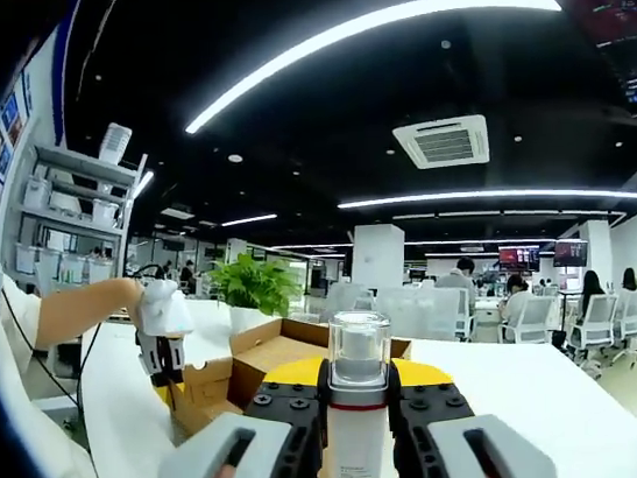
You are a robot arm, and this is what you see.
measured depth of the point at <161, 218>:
509 centimetres
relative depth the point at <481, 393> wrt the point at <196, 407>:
16 centimetres
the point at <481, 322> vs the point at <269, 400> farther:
The point at <481, 322>
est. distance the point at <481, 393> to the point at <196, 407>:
56 centimetres
